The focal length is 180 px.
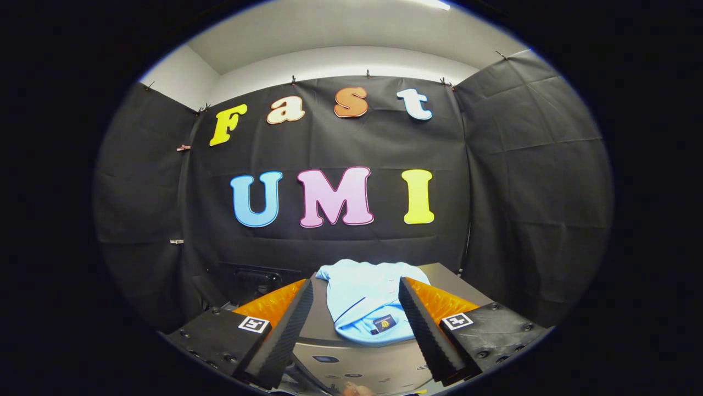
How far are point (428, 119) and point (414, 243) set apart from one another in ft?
2.53

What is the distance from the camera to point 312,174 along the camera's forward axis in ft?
2.72

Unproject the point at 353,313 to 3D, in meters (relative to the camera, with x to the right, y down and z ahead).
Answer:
(-0.005, 0.204, 0.248)

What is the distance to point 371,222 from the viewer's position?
81.2 centimetres

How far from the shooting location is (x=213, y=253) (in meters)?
0.78

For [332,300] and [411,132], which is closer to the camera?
[332,300]

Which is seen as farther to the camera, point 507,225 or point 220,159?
point 220,159

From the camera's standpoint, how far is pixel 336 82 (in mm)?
878

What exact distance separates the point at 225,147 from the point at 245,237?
2.134 ft

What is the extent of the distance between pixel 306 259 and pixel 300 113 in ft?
2.94

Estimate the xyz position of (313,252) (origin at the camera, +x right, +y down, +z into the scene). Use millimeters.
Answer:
(-201, 256, 809)

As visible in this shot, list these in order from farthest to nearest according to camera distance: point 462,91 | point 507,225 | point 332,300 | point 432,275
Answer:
point 462,91 > point 507,225 > point 432,275 > point 332,300

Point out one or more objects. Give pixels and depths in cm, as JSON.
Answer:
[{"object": "washing machine", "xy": [456, 280], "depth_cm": 35.1}, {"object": "light blue garment", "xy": [364, 300], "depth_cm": 28.7}]

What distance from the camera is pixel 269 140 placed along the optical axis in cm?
84.5

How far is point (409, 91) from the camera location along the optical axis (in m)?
0.86

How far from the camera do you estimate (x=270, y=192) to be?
82.4 cm

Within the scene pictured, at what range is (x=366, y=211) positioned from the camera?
814 millimetres

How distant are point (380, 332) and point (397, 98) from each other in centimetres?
115.6
